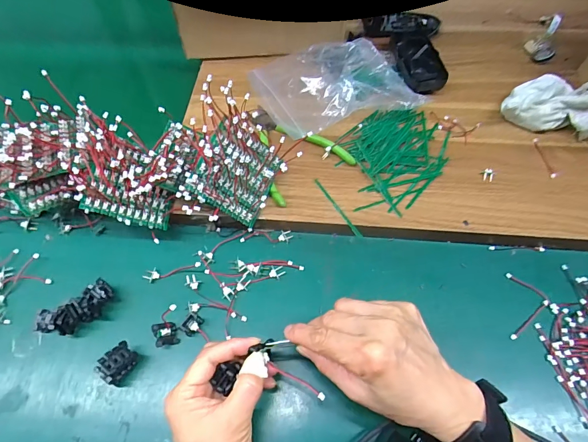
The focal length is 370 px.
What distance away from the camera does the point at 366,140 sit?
1.438 ft

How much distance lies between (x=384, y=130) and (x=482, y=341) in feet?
0.84

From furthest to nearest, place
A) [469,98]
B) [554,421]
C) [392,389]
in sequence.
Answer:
[469,98] → [554,421] → [392,389]

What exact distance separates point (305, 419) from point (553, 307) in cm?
27.1

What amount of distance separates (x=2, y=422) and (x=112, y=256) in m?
0.17

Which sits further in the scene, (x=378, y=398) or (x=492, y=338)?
(x=492, y=338)

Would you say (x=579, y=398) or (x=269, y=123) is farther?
(x=269, y=123)

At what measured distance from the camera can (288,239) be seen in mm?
407

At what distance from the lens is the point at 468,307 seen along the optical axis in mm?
376

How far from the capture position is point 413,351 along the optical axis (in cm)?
25.6

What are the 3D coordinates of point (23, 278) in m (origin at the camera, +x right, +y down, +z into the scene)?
(-0.290, 0.062, 0.391)

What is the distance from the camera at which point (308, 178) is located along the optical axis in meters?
0.42

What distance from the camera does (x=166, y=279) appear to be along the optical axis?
1.270 ft

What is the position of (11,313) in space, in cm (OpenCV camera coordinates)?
(-28.9, 9.4, 37.3)

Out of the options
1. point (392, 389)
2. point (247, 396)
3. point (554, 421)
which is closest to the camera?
point (392, 389)

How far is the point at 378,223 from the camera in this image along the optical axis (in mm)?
392

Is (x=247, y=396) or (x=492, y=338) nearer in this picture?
(x=247, y=396)

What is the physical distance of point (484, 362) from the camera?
354 mm

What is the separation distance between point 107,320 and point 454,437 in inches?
12.84

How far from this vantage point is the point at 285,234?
1.345 ft

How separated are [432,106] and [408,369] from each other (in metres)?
0.35

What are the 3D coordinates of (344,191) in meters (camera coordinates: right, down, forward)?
(0.056, -0.033, 0.410)

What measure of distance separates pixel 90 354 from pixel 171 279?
0.10 meters
